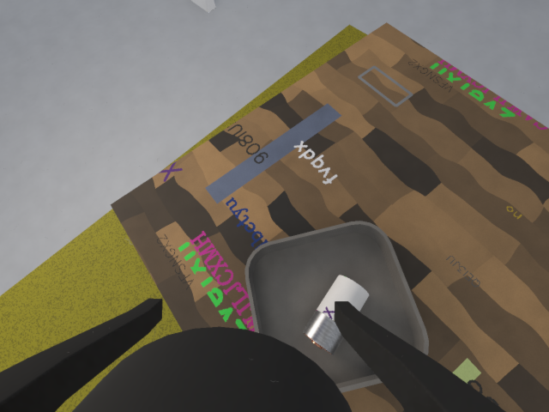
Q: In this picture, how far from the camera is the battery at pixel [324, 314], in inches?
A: I'd say 8.4 in.
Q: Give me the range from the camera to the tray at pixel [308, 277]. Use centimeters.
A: The depth is 24.8 cm.
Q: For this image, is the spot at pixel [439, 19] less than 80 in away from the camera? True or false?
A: true
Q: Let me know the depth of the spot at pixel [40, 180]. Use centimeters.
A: Looks like 115.5 cm.
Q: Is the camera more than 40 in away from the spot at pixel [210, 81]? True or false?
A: true
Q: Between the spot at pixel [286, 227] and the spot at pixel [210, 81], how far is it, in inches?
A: I'd say 46.3 in.
